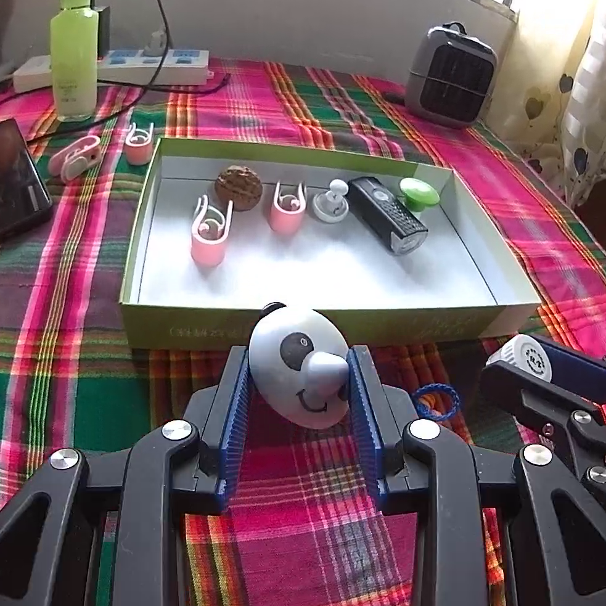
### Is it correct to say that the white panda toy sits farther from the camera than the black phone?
No

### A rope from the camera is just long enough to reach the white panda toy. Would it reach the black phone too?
No

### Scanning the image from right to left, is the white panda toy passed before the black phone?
Yes

